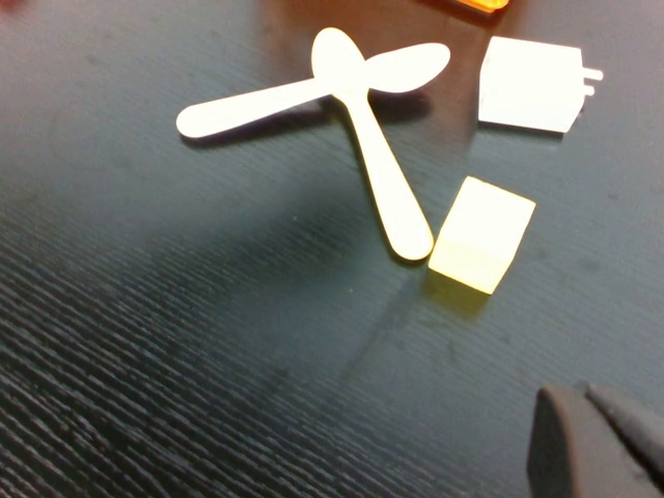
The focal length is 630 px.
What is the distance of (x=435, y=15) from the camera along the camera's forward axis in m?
0.42

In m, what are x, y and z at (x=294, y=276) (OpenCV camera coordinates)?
(-0.018, 0.007, 0.318)

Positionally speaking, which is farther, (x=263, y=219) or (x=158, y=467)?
(x=263, y=219)

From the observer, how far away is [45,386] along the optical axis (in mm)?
283

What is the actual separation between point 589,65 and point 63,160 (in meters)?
0.33

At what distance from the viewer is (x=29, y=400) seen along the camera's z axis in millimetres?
280

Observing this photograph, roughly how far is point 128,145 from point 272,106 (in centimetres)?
8.4

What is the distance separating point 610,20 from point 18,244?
0.40 metres

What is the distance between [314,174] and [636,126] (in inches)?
7.82

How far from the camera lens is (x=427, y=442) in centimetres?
28.0

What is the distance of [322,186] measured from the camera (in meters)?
0.35

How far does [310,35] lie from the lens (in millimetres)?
407

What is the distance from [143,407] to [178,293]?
5.8cm

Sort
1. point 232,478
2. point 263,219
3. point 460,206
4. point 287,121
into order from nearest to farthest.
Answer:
point 232,478 < point 460,206 < point 263,219 < point 287,121

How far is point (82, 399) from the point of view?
0.28m

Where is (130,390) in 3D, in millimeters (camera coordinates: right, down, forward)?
(-90, 58, 285)

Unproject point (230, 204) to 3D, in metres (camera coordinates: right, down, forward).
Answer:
(-0.053, -0.031, 0.338)

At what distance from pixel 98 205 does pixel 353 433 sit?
0.580ft

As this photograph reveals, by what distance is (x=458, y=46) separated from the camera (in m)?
0.41

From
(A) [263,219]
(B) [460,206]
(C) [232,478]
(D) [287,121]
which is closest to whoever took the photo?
(C) [232,478]

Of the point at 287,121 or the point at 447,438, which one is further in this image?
the point at 287,121

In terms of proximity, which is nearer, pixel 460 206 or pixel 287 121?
pixel 460 206

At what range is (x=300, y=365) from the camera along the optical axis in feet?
0.97
